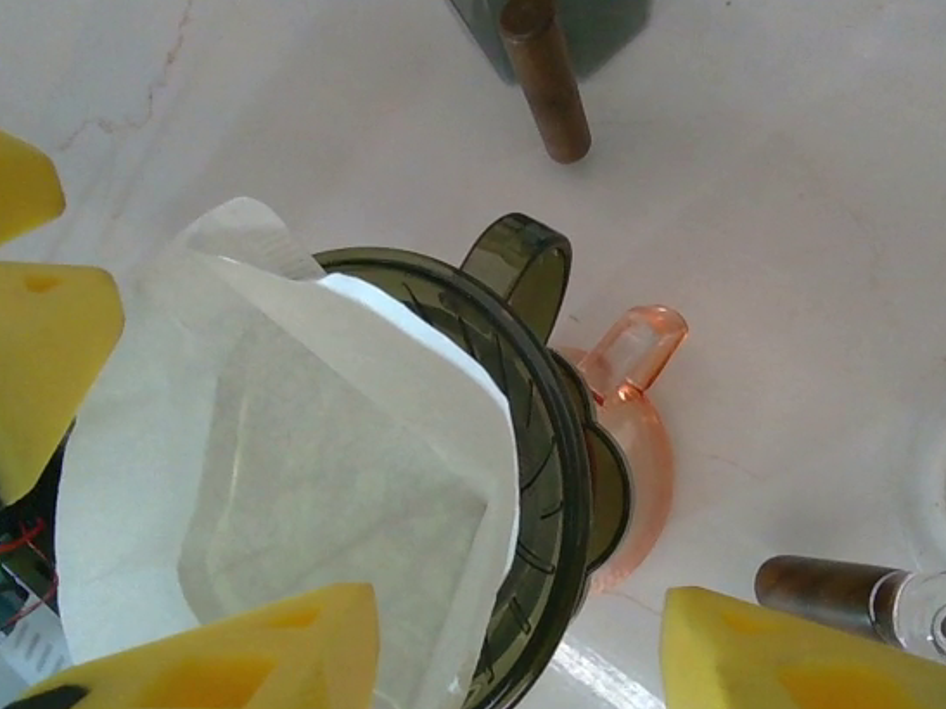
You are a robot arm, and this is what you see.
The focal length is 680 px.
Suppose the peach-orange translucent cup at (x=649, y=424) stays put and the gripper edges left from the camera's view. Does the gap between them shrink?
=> No
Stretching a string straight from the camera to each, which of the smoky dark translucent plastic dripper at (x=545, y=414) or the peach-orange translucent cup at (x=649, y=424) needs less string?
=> The smoky dark translucent plastic dripper
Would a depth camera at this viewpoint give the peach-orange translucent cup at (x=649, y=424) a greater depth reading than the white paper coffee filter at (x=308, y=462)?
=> Yes
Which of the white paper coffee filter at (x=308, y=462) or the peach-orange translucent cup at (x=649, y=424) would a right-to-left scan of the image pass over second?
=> The white paper coffee filter
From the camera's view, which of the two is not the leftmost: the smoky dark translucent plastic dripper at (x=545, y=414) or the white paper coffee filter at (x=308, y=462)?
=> The smoky dark translucent plastic dripper
